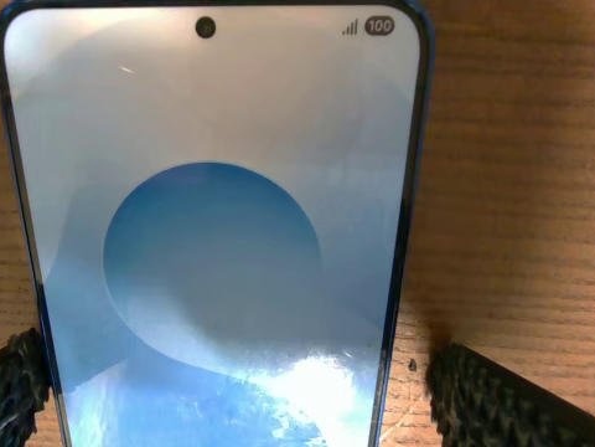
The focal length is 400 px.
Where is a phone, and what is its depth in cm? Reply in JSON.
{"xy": [216, 119], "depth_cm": 7.0}
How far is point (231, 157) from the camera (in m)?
0.07
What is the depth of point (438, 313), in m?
0.09
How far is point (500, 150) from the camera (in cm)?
8.0
